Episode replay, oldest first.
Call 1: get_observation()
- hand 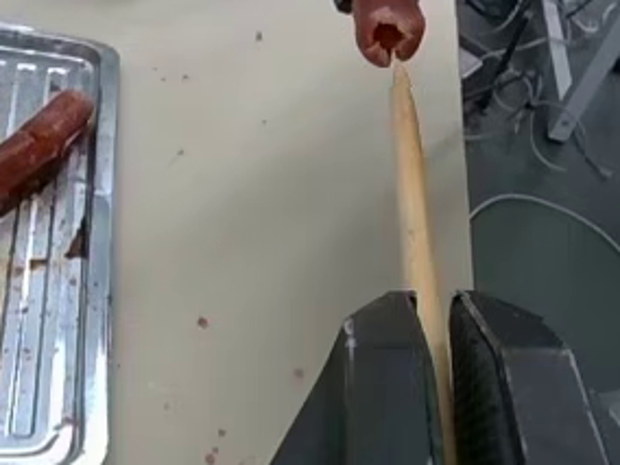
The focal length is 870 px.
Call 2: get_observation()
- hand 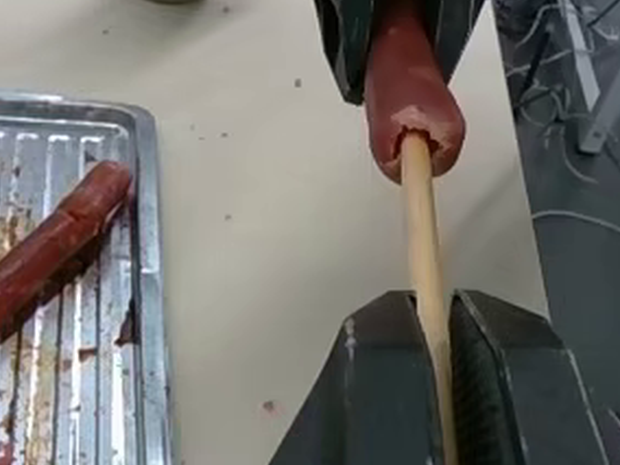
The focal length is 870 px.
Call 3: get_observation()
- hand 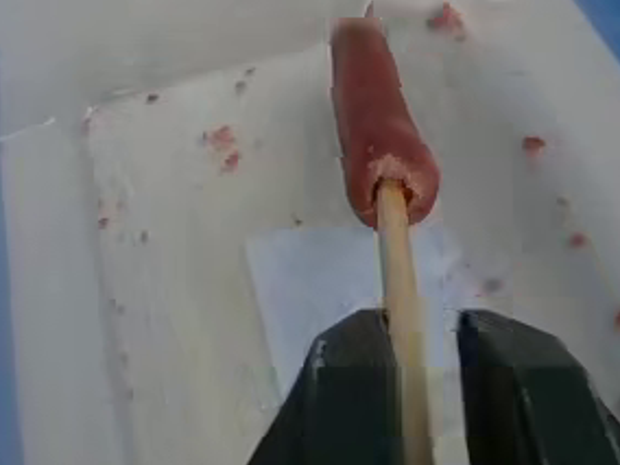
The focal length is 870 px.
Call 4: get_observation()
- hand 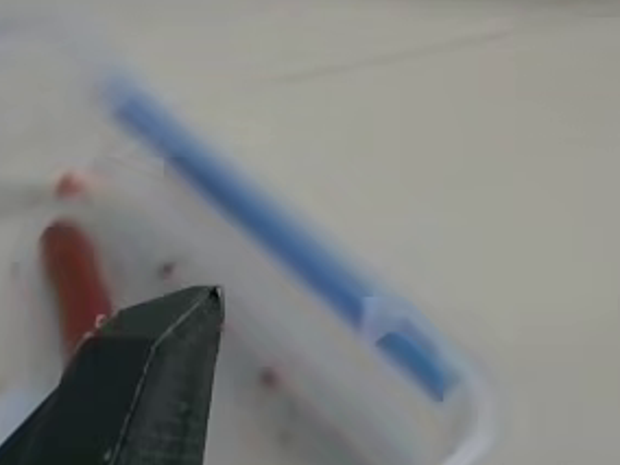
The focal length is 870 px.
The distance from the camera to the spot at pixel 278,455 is 234 mm.
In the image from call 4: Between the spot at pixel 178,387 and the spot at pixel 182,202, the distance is 221 mm.
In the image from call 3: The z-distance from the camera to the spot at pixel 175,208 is 227 mm.
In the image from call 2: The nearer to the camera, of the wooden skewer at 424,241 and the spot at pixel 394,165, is the wooden skewer at 424,241.
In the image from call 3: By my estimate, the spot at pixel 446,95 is 234 mm from the camera.
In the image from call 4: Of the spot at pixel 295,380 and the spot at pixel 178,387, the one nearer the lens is the spot at pixel 178,387.
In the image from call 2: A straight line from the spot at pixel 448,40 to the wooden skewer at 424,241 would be 85 mm long.
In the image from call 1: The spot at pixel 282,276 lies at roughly 323 mm from the camera.
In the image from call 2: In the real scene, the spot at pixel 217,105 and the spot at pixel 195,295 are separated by 117 mm, point to point.
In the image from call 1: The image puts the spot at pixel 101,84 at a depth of 378 mm.
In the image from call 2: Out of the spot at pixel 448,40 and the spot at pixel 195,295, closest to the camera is the spot at pixel 448,40.
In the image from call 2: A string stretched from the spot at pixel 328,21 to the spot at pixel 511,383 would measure 124 mm.
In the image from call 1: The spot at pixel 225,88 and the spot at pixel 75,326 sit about 153 mm from each other.
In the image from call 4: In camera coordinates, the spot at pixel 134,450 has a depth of 69 mm.
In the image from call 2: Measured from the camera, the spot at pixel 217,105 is 395 mm away.
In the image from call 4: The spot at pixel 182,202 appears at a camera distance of 302 mm.
